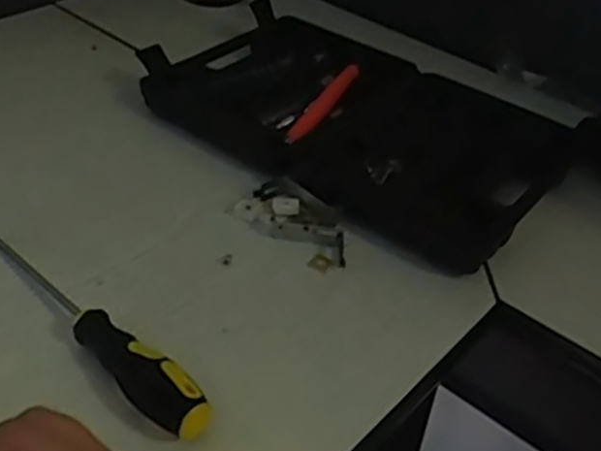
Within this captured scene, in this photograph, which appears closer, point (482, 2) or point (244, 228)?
point (244, 228)

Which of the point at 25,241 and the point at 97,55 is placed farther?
the point at 97,55

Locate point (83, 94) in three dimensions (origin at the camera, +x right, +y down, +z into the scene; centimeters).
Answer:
(-19.4, -11.7, 64.6)

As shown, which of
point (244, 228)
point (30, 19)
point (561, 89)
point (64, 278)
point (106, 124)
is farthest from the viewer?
point (30, 19)

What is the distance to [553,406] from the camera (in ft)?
1.714

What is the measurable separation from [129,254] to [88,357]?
94mm

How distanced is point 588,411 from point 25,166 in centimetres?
45.1

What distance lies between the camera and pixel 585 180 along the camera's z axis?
582mm

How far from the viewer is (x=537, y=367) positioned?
50.1 centimetres

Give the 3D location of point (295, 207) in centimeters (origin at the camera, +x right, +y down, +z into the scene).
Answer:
(-0.4, -1.4, 53.9)

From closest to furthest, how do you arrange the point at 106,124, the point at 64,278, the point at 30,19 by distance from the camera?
the point at 64,278 → the point at 106,124 → the point at 30,19

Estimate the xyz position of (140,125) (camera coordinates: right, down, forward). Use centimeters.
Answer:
(-13.6, -8.5, 61.4)

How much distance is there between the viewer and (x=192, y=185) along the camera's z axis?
558 millimetres

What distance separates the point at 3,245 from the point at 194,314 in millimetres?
144

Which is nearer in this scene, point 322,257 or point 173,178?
point 322,257

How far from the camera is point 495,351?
1.721 feet

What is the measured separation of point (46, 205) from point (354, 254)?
22.7cm

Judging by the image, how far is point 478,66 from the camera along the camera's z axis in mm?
748

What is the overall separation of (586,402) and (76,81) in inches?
19.80

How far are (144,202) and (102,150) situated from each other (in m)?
0.074

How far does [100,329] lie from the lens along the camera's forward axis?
1.390ft

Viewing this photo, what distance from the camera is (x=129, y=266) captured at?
0.490m

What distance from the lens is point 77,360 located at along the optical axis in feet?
1.389
